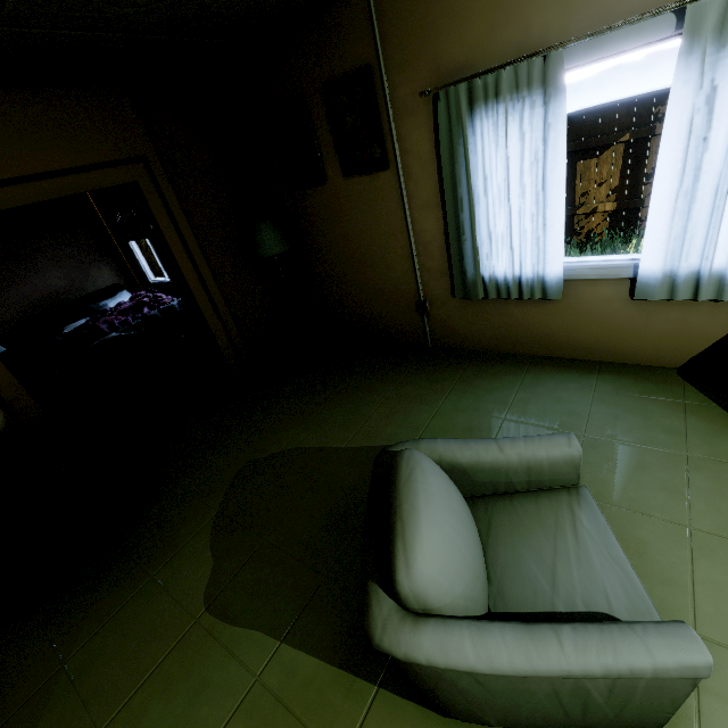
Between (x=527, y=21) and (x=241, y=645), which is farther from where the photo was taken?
(x=527, y=21)

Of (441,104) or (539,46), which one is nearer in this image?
(539,46)

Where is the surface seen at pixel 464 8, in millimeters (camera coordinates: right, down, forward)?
(619, -2186, 2238)

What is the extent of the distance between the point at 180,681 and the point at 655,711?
1.88 metres

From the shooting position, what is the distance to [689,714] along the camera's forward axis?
4.05ft

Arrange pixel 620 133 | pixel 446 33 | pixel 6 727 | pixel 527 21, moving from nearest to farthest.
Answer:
1. pixel 6 727
2. pixel 527 21
3. pixel 446 33
4. pixel 620 133

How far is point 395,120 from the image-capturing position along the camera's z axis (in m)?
2.80

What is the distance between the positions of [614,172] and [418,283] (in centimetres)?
497

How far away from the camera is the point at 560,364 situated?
302cm

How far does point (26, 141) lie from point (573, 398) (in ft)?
14.0

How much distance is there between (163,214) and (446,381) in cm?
296

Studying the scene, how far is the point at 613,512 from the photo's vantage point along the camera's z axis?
6.16 ft

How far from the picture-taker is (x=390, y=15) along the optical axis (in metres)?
2.46

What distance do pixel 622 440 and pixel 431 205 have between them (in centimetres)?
220

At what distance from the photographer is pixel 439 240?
10.3ft

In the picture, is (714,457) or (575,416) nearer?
(714,457)

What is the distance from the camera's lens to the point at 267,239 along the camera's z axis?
142 inches

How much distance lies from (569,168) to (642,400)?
5.49 metres

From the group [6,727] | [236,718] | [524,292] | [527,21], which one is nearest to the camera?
[236,718]

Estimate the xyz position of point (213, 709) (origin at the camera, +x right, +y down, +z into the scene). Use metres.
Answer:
(-0.65, 1.49, 1.57)

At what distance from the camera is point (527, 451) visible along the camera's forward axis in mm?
1502

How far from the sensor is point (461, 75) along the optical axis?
2.43 metres

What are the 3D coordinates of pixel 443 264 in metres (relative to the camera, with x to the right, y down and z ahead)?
(0.70, -0.88, 3.23)
